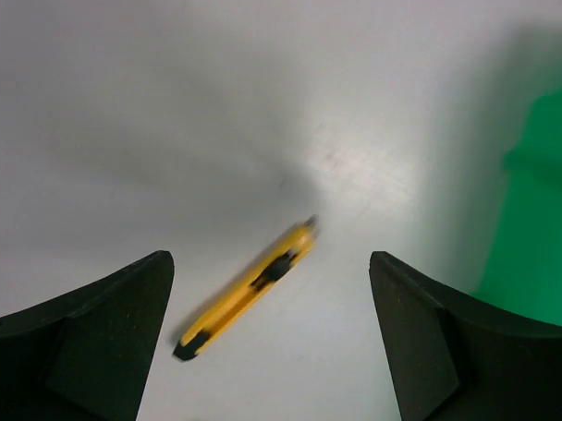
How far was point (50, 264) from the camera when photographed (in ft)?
0.61

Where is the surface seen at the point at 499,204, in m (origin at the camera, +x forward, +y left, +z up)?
(0.204, -0.125, 0.003)

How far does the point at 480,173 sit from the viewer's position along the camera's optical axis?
201 mm

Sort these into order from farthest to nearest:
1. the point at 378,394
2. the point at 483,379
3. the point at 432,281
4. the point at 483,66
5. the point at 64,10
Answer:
the point at 378,394, the point at 483,66, the point at 64,10, the point at 432,281, the point at 483,379

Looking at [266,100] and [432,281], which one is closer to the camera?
[432,281]

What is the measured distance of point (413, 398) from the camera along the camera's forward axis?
0.326 feet

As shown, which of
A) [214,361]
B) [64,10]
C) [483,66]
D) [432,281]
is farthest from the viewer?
[214,361]

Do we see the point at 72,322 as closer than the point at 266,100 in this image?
Yes

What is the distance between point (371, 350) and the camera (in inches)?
9.23

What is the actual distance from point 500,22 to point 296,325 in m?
0.19

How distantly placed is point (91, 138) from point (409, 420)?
0.17 metres

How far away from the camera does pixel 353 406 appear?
0.25 meters

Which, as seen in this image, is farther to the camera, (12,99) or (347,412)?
(347,412)

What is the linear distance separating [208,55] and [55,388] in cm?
14.0

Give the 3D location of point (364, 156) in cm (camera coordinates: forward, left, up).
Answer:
(18.9, -4.4, 2.8)

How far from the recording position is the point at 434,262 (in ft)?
0.72

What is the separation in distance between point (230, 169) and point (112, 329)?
0.335 ft

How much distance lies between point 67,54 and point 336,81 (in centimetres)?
12.0

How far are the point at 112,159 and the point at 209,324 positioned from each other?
4.07 inches

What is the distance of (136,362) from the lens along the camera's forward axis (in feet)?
0.37

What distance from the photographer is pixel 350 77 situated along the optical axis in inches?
6.88

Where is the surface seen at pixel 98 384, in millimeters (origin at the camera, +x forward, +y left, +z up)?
(90, 46, -44)

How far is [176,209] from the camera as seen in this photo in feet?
0.61
